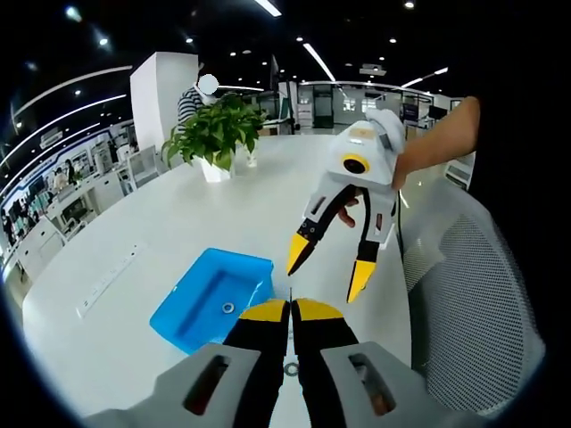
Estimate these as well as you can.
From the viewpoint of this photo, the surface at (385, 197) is 193 mm away.
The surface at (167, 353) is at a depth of 169 mm.
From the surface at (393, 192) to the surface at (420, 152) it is 99 mm.
